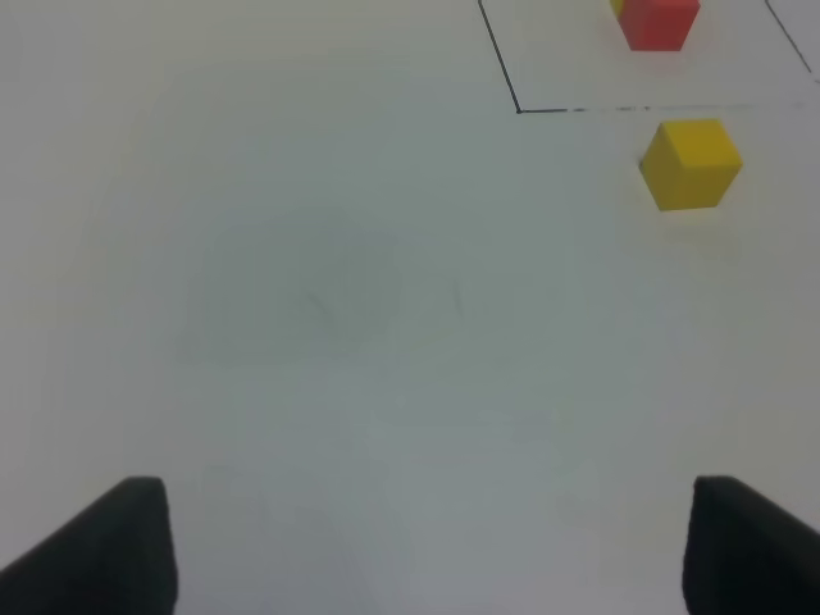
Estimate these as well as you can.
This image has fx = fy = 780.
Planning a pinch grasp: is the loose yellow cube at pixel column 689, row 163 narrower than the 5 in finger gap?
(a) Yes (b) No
a
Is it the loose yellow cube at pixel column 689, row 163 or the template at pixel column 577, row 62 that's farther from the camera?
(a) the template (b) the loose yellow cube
a
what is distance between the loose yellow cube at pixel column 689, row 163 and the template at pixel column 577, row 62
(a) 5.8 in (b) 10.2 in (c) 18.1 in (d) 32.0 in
a
